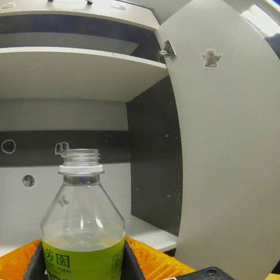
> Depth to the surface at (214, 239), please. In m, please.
0.269 m
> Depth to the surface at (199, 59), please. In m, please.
0.318 m
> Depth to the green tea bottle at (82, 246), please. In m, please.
0.084 m
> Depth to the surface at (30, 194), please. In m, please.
0.434 m
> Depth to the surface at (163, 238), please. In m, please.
0.374 m
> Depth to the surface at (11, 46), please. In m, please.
0.365 m
